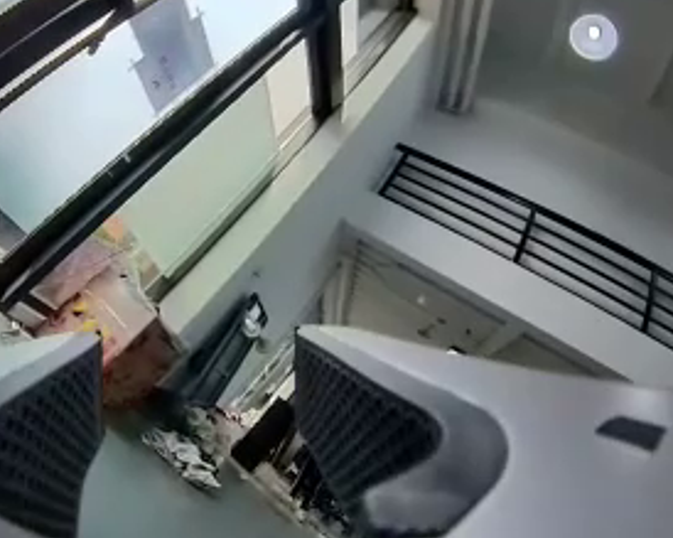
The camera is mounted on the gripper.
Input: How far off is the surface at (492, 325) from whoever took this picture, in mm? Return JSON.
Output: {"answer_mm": 4238}
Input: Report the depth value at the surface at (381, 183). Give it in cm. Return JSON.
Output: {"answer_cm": 420.3}
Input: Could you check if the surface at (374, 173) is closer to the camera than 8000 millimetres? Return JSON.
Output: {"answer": true}
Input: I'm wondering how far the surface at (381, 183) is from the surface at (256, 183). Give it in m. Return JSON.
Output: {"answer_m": 1.968}
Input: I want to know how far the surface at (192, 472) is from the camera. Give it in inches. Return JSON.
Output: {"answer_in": 70.3}
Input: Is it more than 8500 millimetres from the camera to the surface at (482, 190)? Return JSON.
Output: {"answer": false}
